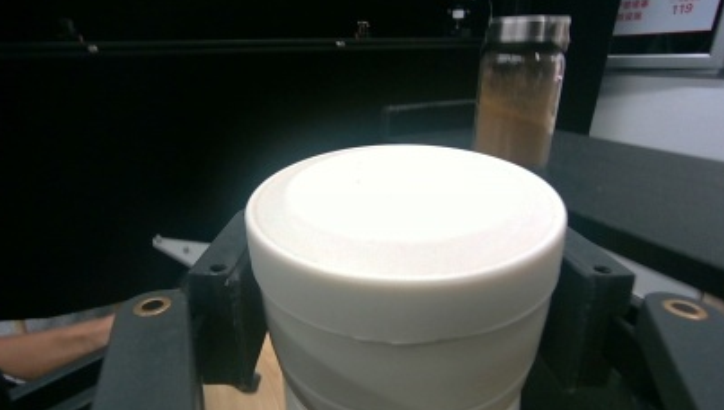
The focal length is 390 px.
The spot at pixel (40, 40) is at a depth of 0.99 metres.
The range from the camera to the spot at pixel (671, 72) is 1.26 metres.
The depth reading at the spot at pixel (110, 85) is 1.06 metres.
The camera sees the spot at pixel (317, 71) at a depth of 1.27 metres.
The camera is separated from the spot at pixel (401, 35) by 1.36 metres.
